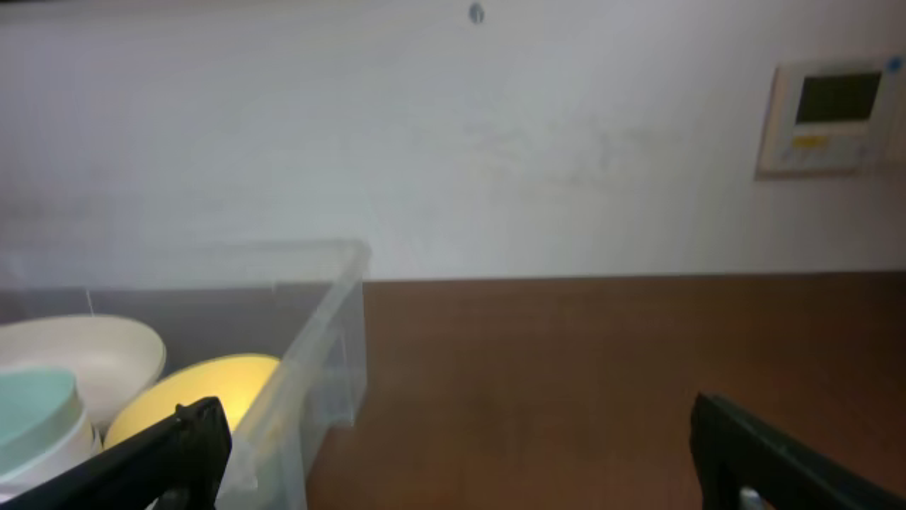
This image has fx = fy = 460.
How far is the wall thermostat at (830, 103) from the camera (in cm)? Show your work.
Actual span: about 12.7 cm
Edge pixels: (829, 62), (833, 171)
Apparent span = sqrt((833 - 829)^2 + (171 - 62)^2) = 109 px
Depth = focal length * actual span / apparent span = 460 * 12.7 / 109 = 53.6 cm
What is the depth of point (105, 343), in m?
0.42
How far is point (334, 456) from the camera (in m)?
0.36
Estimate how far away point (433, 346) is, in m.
0.49
